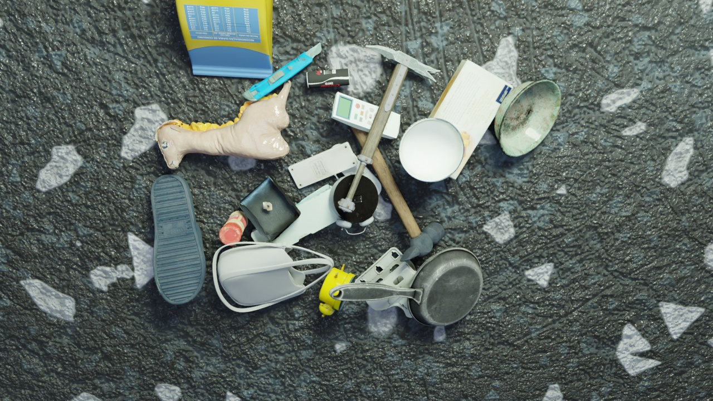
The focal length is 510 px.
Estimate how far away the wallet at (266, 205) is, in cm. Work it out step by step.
Opposite edges: (251, 191), (285, 229)
Actual size ≈ 10.3 cm
Size in pixels = sqrt((285 - 251)^2 + (229 - 191)^2) = 51 px
Depth = focal length * actual size / size in pixels = 510 * 10.3 / 51 = 103.0 cm
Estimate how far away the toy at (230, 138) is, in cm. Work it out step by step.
Opposite edges: (164, 160), (288, 116)
Actual size ≈ 25.6 cm
Size in pixels = sqrt((288 - 164)^2 + (160 - 116)^2) = 132 px
Depth = focal length * actual size / size in pixels = 510 * 25.6 / 132 = 98.9 cm
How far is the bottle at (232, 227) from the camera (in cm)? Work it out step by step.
Opposite edges: (242, 212), (222, 242)
Actual size ≈ 7.3 cm
Size in pixels = sqrt((242 - 222)^2 + (242 - 212)^2) = 36 px
Depth = focal length * actual size / size in pixels = 510 * 7.3 / 36 = 103.4 cm
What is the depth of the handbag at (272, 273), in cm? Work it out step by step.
Opposite edges: (212, 266), (333, 266)
Actual size ≈ 24.3 cm
Size in pixels = 333 - 212 = 121 px
Depth = focal length * actual size / size in pixels = 510 * 24.3 / 121 = 102.4 cm
